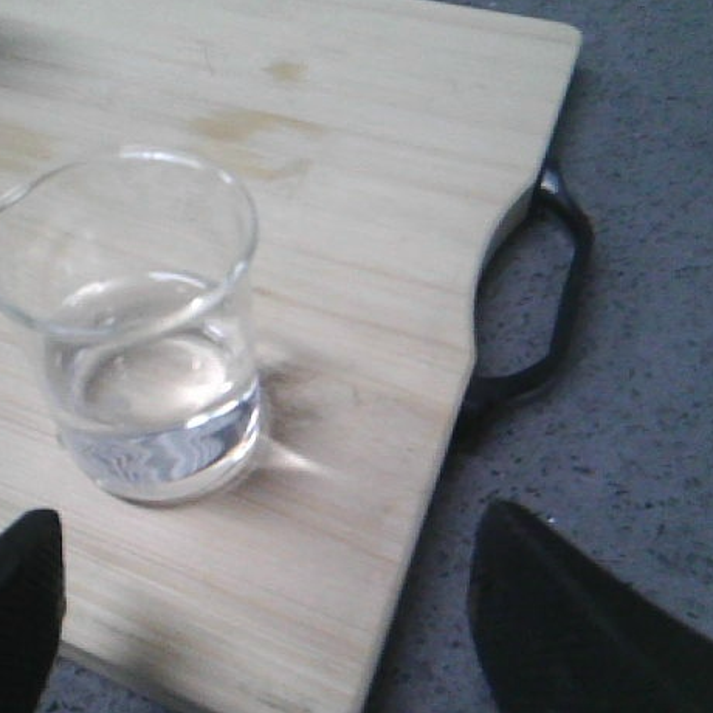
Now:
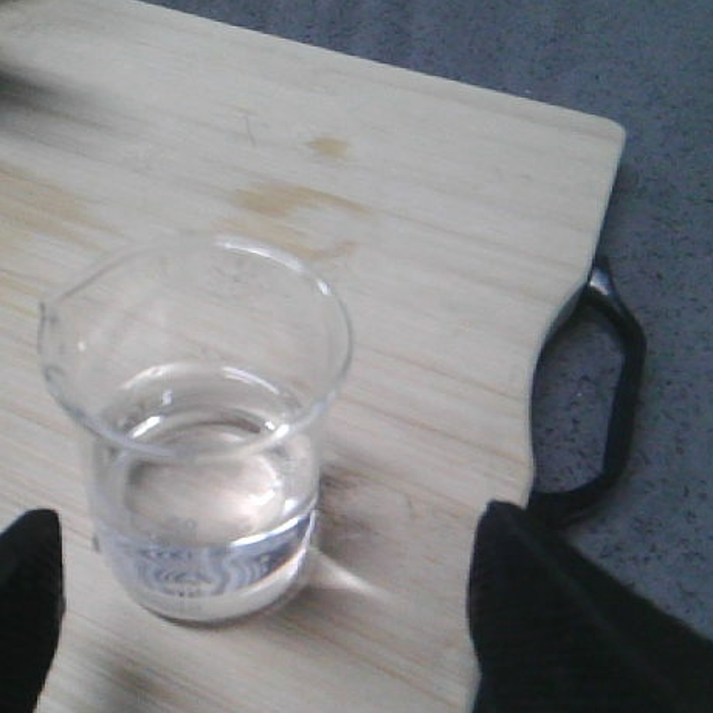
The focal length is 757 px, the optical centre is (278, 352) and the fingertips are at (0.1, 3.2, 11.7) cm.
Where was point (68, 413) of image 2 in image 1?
[15, 316]
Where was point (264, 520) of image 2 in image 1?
[203, 402]
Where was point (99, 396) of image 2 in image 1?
[45, 306]
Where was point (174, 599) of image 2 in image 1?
[131, 481]
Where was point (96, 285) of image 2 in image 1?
[30, 201]
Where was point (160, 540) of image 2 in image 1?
[111, 426]
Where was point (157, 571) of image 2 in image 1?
[112, 455]
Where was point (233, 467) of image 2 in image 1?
[169, 354]
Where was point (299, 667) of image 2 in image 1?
[251, 536]
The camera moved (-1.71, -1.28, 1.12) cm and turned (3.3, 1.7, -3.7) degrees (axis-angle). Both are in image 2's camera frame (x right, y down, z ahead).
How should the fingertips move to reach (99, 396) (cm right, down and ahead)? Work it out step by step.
Match in image 1: (45, 306)
Lens distortion: small
With the camera's turn undone = (45, 306) rotated by (-3.3, -1.7, 3.7) degrees = (23, 334)
Parallax in x = 23 - 99 = -76 px
Pixels from centre = 23 - 278 = -255 px
Depth = (focal length × move right - pixels from centre × move ahead) / parallax = (757 × (-1.71) - (-255) × 1.12) / (-76) = (-1294.47 - (-285.6)) / (-76) = -1008.87 / (-76) = 13.3 cm
Right of the camera = (x - centre x) × depth / focal length = (99 - 278) × 13.3 / 757 = -3.1 cm
Down from the camera = (y - centre y) × depth / focal length = (396 - 352) × 13.3 / 757 = 0.8 cm
From the fingertips = (right, down, depth) - fingertips = (-3.1, 0.8, 13.3) - (0.1, 3.2, 11.7) = (-3.2, -2.4, 1.6) cm
Between the fingers? no
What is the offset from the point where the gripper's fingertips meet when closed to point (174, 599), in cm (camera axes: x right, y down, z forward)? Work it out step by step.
Match in image 1: (131, 481)
Lens distortion: small
With the camera's turn undone = (131, 481) rotated by (-3.3, -1.7, 3.7) degrees = (96, 517)
Parallax in y = 517 - 599 = -82 px
Pixels from centre = 517 - 352 = 165 px
Depth = (focal length × move down - pixels from centre × move ahead) / parallax = (757 × (-1.28) - 165 × 1.12) / (-82) = (-968.96 - 184.8) / (-82) = -1153.76 / (-82) = 14.1 cm
Right of the camera = (x - centre x) × depth / focal length = (174 - 278) × 14.1 / 757 = -1.9 cm
Down from the camera = (y - centre y) × depth / focal length = (599 - 352) × 14.1 / 757 = 4.6 cm
From the fingertips = (right, down, depth) - fingertips = (-1.9, 4.6, 14.1) - (0.1, 3.2, 11.7) = (-2.0, 1.4, 2.4) cm
Between the fingers? no
